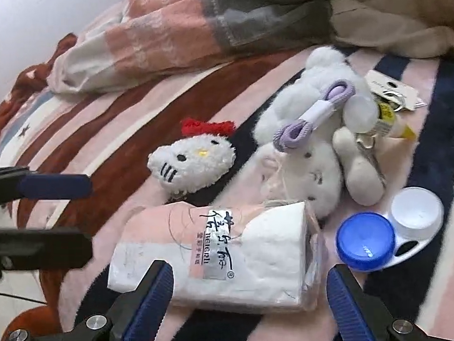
The width across the small white plush keychain works out to 3.6 centimeters.
